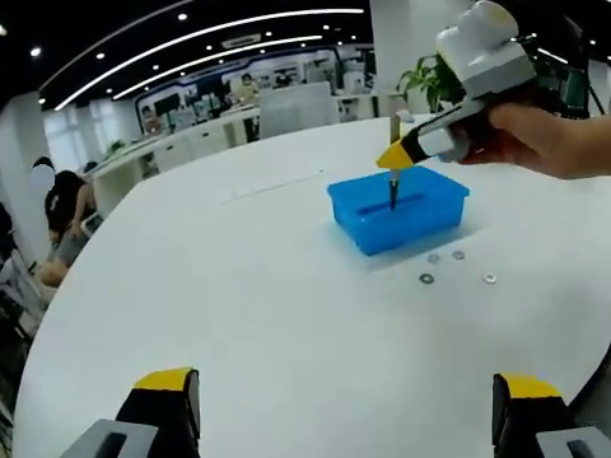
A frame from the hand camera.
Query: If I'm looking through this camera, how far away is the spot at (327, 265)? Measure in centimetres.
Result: 32.3cm
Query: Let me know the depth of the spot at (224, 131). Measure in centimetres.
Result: 239.4cm
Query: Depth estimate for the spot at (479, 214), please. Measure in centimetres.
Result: 35.0cm
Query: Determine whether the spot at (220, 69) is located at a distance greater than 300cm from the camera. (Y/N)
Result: Y
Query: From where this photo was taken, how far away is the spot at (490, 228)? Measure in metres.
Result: 0.316m
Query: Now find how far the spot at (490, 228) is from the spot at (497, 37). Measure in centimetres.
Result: 27.7cm
